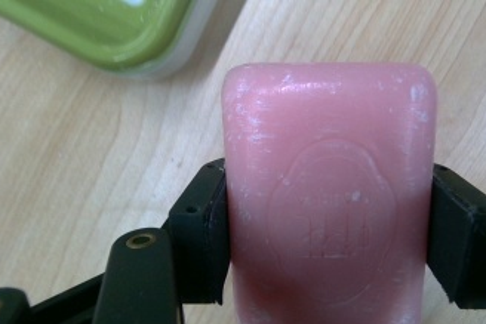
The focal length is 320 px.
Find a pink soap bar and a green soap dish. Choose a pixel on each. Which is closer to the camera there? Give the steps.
Pink soap bar: pixel (328, 123), depth: about 7.3 cm
Green soap dish: pixel (134, 36), depth: about 11.1 cm
Comparison: 7.3 < 11.1
Answer: pink soap bar
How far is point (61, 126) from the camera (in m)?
0.146
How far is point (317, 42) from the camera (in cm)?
14.1
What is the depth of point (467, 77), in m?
0.142
